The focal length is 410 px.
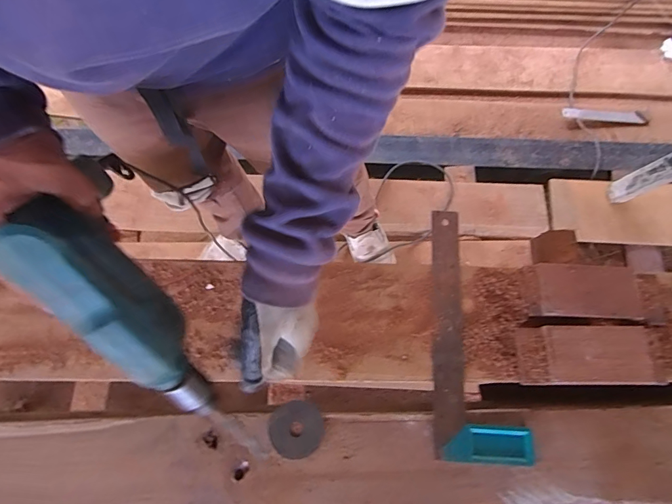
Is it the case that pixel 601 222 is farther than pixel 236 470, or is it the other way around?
pixel 601 222

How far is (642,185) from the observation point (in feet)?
3.641

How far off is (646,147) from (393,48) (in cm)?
145.6

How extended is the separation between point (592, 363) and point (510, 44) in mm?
1438

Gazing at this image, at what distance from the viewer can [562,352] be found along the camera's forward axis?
486 mm

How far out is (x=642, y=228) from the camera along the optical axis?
1.244 meters

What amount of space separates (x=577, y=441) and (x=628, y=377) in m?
0.097

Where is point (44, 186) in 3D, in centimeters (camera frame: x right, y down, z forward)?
(-21.0, -4.7, 29.3)

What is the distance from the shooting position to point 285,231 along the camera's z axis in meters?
0.333

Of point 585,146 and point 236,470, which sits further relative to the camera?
point 585,146

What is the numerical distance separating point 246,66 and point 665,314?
0.599 m

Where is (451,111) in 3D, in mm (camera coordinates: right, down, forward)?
(404, -494, 1425)

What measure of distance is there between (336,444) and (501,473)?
190 millimetres

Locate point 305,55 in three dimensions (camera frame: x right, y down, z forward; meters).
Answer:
(-0.024, -0.153, 0.315)

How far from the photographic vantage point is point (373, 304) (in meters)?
0.507

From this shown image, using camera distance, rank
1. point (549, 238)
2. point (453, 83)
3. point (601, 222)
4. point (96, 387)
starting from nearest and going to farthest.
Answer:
point (549, 238) < point (96, 387) < point (601, 222) < point (453, 83)

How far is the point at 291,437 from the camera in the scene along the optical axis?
0.462 m

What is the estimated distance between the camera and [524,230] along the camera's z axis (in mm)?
1191

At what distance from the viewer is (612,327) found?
497mm

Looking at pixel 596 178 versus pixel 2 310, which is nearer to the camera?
pixel 2 310

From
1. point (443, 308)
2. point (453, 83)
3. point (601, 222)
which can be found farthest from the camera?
point (453, 83)

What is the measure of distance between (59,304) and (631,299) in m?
0.609

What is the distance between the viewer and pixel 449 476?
45.7 centimetres
